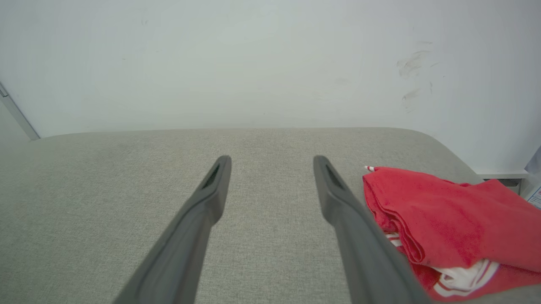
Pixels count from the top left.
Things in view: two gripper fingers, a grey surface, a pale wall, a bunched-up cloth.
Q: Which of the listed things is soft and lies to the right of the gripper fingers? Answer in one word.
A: Cloth
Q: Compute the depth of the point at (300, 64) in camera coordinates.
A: around 579 mm
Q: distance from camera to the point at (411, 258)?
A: around 195 mm
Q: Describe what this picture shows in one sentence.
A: Two dark gripper fingers reach over a grey surface against a pale wall, with a crumpled red cloth that has some white parts lying on the right.
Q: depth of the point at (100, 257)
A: around 239 mm
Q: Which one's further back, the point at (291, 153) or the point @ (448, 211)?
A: the point at (291, 153)
